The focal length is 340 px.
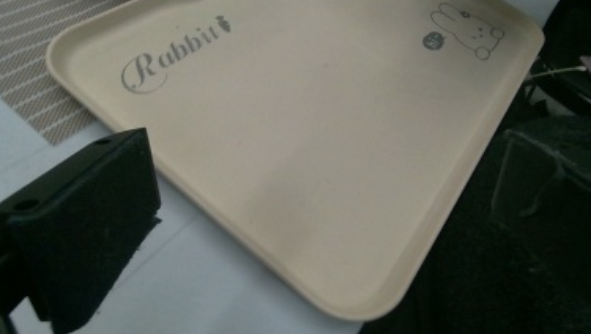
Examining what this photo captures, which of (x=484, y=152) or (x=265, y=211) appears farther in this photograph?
(x=484, y=152)

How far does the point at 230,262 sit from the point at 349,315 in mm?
67

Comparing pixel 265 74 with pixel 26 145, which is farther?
pixel 265 74

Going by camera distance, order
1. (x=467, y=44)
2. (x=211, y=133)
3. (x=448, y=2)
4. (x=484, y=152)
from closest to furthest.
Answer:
1. (x=211, y=133)
2. (x=484, y=152)
3. (x=467, y=44)
4. (x=448, y=2)

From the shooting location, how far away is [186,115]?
225 millimetres

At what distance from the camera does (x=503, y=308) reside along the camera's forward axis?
0.202 meters

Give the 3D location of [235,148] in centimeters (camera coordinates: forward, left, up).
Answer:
(21.8, 3.8, 1.1)

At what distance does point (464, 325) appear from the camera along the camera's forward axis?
200 mm

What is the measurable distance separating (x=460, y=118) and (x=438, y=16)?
135 mm

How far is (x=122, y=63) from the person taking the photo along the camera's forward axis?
237 millimetres

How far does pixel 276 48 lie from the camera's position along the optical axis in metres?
0.274

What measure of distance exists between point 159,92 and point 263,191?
0.099 m

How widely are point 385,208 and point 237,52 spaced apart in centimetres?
16.0

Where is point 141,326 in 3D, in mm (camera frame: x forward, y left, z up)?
(159, 72, -75)

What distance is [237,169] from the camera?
0.211 m

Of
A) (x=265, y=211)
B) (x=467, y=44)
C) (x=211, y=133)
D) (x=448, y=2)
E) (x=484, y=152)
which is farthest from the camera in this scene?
(x=448, y=2)

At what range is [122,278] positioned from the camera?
169 mm

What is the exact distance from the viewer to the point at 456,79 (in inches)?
11.69

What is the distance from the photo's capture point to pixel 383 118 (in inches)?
10.07

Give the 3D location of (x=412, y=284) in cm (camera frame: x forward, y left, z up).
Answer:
(21.2, -7.4, -7.4)

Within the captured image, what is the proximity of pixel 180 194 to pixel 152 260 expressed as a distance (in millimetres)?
40

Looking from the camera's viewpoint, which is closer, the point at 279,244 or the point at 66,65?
the point at 279,244

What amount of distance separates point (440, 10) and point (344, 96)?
181 millimetres
